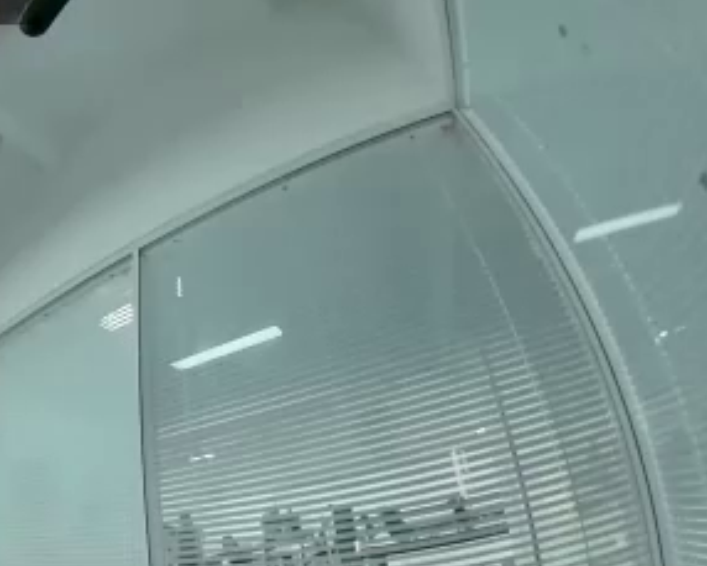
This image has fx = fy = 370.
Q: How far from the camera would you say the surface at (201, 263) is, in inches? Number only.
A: 46.5
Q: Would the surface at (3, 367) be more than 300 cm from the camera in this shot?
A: Nope.
